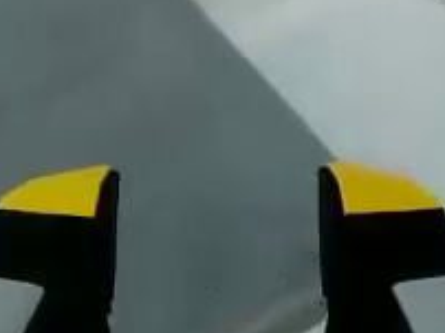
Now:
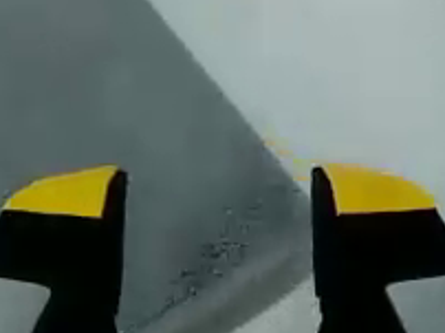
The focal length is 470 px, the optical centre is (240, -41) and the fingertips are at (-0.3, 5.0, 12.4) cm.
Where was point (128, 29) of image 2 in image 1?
[218, 75]
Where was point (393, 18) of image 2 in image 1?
[439, 59]
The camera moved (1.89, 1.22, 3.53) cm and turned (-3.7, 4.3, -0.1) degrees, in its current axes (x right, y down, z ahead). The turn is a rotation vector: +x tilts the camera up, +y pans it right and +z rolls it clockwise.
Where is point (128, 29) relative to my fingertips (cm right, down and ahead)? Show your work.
In image 1: (218, 75)
Lens distortion: small
With the camera's turn undone = (218, 75) rotated by (3.7, -4.3, 0.1) degrees = (183, 44)
Shift in x = 183 - 128 = 55 px
Pixels from centre = 183 - 240 = -57 px
Depth = (focal length · move right - pixels from centre · move ahead) / shift = (470 · 1.89 - (-57) · 3.53) / 55 = (888.3 - (-201.21)) / 55 = 1089.51 / 55 = 19.8 cm
Right of the camera ≈ -4.9 cm
Down from the camera ≈ 3.0 cm
From the fingertips = (right, down, depth) - fingertips = (-4.9, 3.0, 19.8) - (-0.3, 5.0, 12.4) = (-4.6, -2.0, 7.4) cm
If I closed now, would that point be between the fingertips? no
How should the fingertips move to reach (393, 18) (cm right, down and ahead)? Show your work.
In image 1: (439, 59)
Lens distortion: too large to triangulate
Depth ≈ 22.6 cm
Right of the camera ≈ 7.7 cm
Down from the camera ≈ 3.0 cm
From the fingertips = (right, down, depth) - fingertips = (7.7, 3.0, 22.6) - (-0.3, 5.0, 12.4) = (8.0, -2.0, 10.2) cm
If I closed now, would that point be between the fingertips? no
